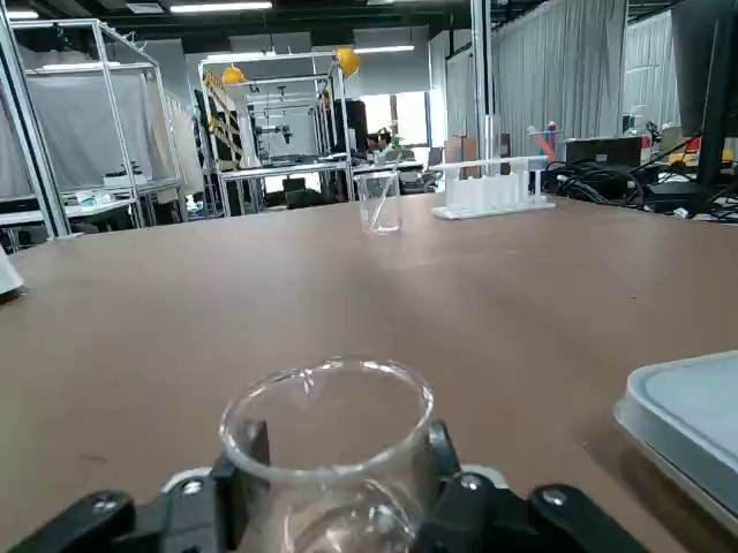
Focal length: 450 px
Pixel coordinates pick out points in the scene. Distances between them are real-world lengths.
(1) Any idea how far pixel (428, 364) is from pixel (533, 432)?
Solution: 9.0 centimetres
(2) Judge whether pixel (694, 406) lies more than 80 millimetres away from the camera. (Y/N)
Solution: Y
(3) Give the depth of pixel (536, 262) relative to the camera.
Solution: 50.6 centimetres
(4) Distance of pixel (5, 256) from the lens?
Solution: 57.1 centimetres
